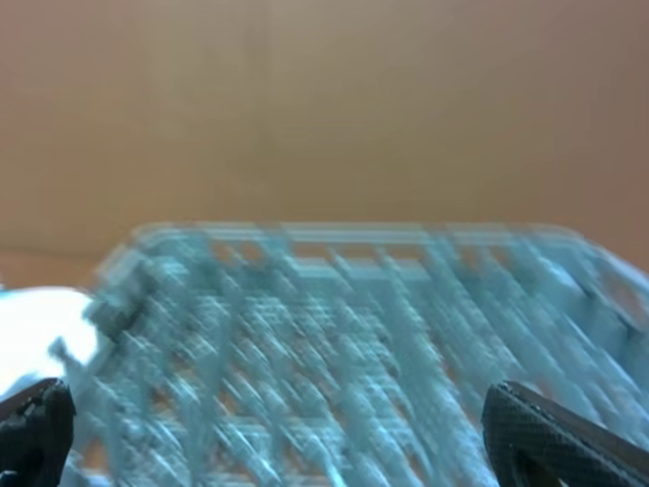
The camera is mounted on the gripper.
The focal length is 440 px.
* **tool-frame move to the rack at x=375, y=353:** right 0.10 m, down 0.21 m, forward 0.28 m
